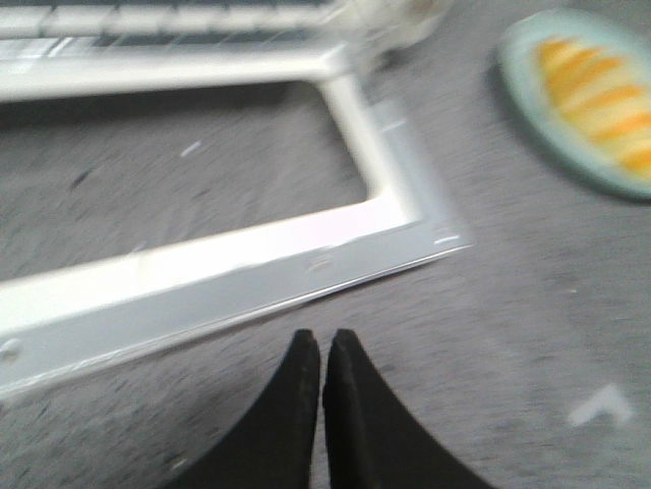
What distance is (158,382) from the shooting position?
21.0 centimetres

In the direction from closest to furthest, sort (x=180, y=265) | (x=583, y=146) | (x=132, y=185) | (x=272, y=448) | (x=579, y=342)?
(x=272, y=448)
(x=180, y=265)
(x=132, y=185)
(x=579, y=342)
(x=583, y=146)

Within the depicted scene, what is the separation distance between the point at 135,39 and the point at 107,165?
6.5cm

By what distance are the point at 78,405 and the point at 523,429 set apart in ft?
0.670

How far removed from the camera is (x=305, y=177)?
0.300 meters

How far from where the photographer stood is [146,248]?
9.56 inches

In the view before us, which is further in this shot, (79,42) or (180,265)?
(79,42)

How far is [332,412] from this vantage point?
0.310 ft

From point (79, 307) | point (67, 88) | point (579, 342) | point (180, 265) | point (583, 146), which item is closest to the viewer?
point (79, 307)

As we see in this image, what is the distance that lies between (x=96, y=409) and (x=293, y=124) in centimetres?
19.5

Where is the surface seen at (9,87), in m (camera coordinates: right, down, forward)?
(-0.138, -0.060, 0.221)

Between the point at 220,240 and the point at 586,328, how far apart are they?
0.225 m

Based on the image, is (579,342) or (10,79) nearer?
(10,79)

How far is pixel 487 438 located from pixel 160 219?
193mm

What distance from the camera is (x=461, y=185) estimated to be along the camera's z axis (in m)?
0.338

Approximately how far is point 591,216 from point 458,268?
0.132 m

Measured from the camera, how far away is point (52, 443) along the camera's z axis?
18.8 centimetres

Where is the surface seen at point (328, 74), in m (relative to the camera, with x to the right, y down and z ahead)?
(0.001, -0.088, 0.298)

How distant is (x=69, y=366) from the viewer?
17.3 cm

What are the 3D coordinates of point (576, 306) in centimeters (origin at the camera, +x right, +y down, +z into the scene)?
(15.3, 5.0, 30.9)

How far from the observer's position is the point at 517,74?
40.5 cm

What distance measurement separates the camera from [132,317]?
7.43 inches

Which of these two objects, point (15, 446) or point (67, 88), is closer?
point (15, 446)
